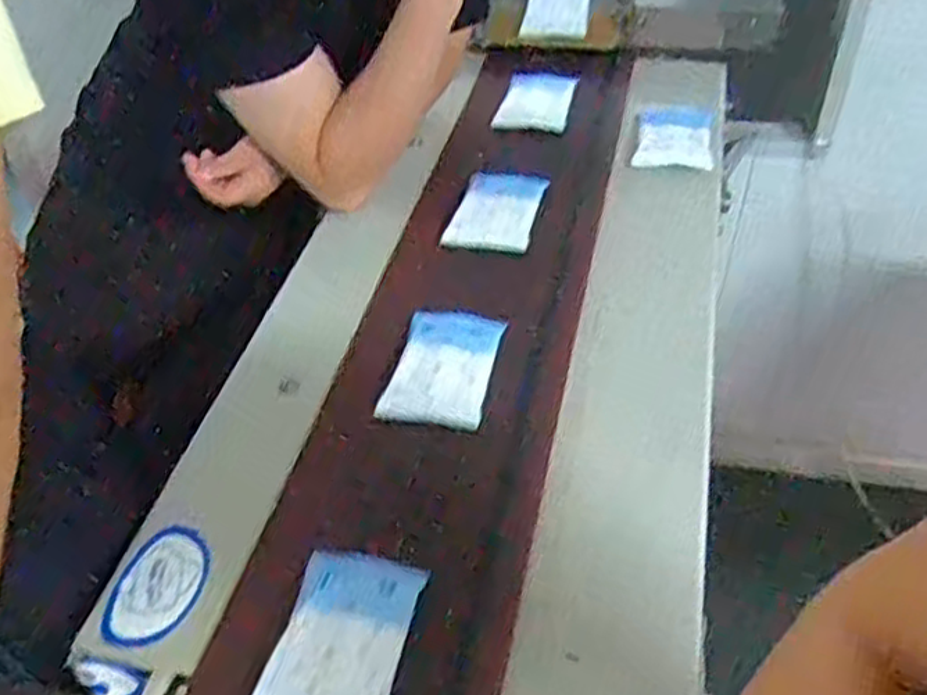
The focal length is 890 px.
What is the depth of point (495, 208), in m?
0.934
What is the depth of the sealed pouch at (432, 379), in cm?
78.4
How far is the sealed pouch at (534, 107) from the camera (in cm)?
109.1
